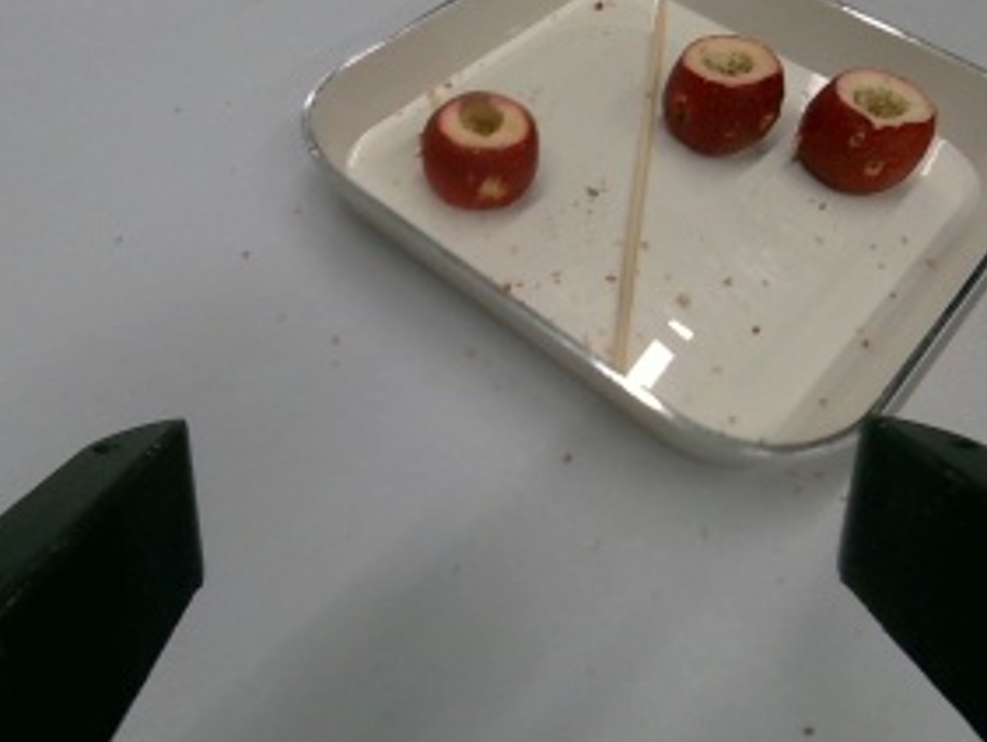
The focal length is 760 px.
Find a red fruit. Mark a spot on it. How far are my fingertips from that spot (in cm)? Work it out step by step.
Where the fingertips would meet: at (506, 460), depth ≈ 11.4 cm
Red fruit: at (866, 134), depth ≈ 18.4 cm
Ahead = object depth - fingertip depth = 18.4 - 11.4 = 7.0 cm
Right of the fingertips ≈ 9.4 cm
Down from the fingertips ≈ -7.5 cm
Distance = √(ahead² + right² + down²) = √(7.0² + 9.4² + (-7.5)²) = 13.9 cm
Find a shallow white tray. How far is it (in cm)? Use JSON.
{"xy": [810, 285], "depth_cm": 18.2}
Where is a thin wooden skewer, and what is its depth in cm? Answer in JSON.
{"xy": [624, 306], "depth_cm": 17.7}
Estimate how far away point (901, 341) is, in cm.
17.3
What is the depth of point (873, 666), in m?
0.138
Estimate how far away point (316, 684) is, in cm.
13.4
